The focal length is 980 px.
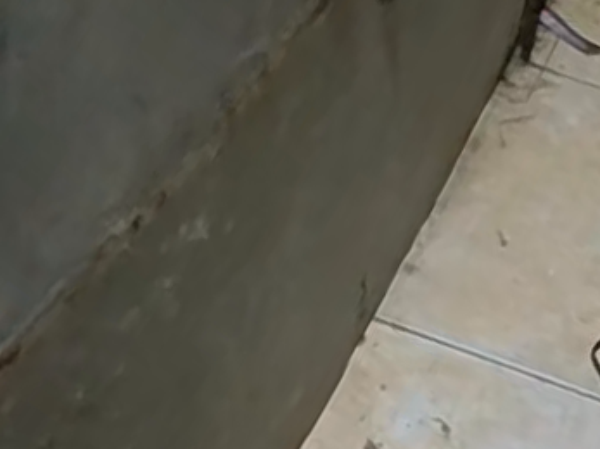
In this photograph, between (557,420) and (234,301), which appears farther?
(557,420)

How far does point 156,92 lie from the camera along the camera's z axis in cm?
29.1

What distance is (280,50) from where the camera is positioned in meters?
0.372

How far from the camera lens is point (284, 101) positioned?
398mm

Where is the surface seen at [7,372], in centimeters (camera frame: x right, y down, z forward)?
(-7.7, 4.0, 27.5)

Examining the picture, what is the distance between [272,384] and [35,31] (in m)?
0.328

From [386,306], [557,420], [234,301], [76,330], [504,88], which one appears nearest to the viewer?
[76,330]

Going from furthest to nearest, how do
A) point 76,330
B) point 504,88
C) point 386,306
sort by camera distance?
point 504,88 → point 386,306 → point 76,330

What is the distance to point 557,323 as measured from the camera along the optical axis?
2.458 feet

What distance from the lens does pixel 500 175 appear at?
88.6cm

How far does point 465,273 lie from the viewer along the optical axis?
0.781 meters

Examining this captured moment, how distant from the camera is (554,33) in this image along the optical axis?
3.457 ft

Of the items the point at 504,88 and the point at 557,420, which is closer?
the point at 557,420

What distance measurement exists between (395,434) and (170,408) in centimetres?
30.8

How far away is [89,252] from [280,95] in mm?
131

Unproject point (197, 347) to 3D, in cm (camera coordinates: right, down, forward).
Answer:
(-4.0, 5.0, 40.1)

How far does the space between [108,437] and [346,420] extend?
0.350 metres

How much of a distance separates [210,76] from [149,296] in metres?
0.076

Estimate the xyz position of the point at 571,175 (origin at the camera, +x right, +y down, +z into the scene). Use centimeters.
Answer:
(25.2, -4.7, 89.0)

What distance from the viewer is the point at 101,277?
0.987 ft

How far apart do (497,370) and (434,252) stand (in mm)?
124

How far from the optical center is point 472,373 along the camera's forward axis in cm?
71.1

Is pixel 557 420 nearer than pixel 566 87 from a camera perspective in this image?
Yes
